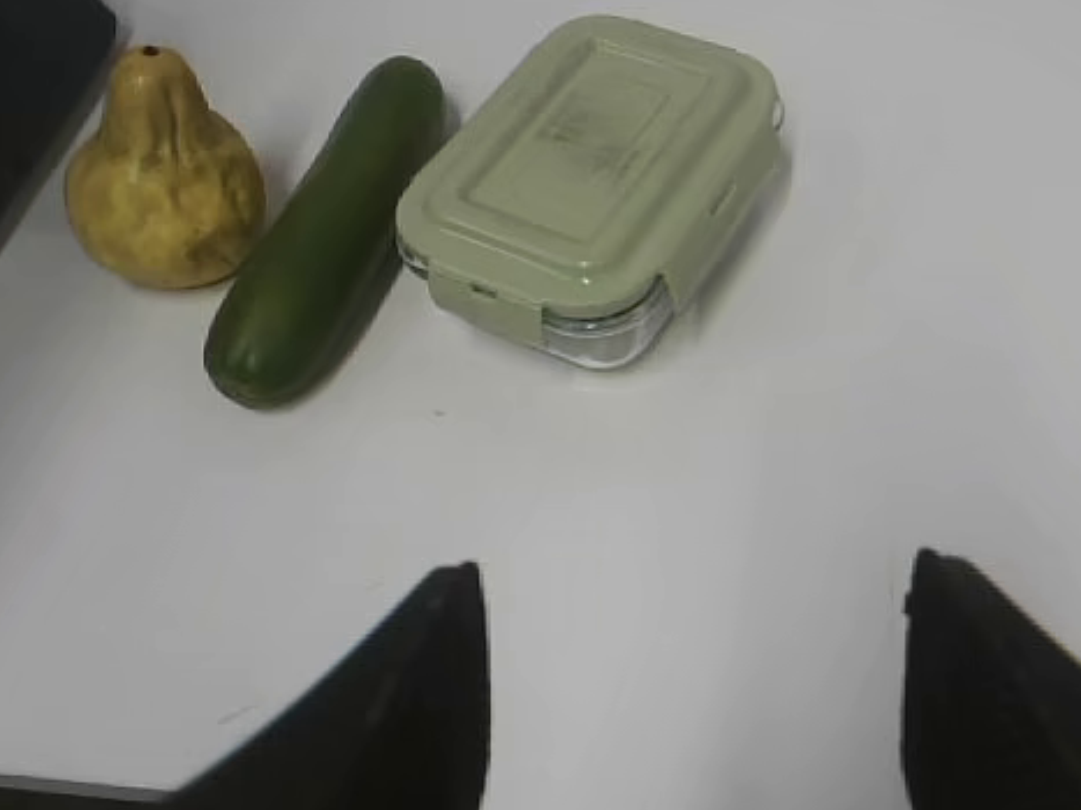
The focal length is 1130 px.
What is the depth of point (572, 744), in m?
0.34
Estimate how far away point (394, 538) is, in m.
0.39
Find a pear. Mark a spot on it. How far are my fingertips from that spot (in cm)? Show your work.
Where the fingertips would meet: at (693, 642), depth ≈ 12.1 cm
Pear: at (165, 179), depth ≈ 41.2 cm
Ahead = object depth - fingertip depth = 41.2 - 12.1 = 29.1 cm
Right of the fingertips ≈ -19.3 cm
Down from the fingertips ≈ -10.7 cm
Straight-line distance = sqrt(ahead^2 + right^2 + down^2) = sqrt(29.1^2 + (-19.3)^2 + (-10.7)^2) = 36.5 cm
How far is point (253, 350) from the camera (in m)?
0.40
